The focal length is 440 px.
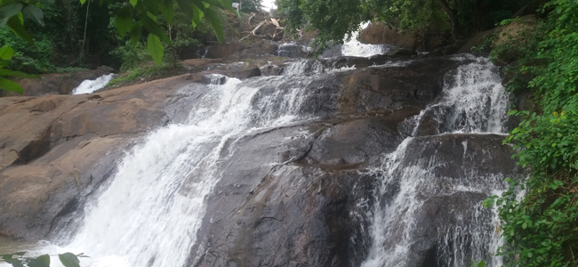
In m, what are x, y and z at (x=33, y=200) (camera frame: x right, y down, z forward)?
(-5.09, 1.34, 8.73)

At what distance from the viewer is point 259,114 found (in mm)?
10562

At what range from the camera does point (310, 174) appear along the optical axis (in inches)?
257

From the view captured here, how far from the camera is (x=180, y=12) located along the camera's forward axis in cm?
173

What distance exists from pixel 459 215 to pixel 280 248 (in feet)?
7.77

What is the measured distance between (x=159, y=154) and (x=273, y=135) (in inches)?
102

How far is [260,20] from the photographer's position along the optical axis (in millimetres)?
27266

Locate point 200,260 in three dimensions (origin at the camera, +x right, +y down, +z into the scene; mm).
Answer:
(-1280, 1833, 6344)

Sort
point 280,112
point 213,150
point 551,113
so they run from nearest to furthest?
point 551,113, point 213,150, point 280,112

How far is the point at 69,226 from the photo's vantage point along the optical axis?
8.36 m

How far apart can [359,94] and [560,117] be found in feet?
17.0

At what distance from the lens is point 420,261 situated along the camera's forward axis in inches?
214

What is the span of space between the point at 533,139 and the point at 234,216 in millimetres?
4060

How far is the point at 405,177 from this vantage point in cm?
663

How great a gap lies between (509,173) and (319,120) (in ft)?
13.1

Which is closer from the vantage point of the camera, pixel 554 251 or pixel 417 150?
pixel 554 251

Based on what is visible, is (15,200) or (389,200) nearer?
(389,200)

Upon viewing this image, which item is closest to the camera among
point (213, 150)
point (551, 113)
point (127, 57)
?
point (551, 113)

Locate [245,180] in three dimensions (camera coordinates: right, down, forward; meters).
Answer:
(-0.70, 0.76, 7.16)

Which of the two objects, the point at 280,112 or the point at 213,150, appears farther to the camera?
the point at 280,112

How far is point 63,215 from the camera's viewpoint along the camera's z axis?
27.9 feet

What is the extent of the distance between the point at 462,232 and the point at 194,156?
208 inches

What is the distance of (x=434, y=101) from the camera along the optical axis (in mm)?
9344
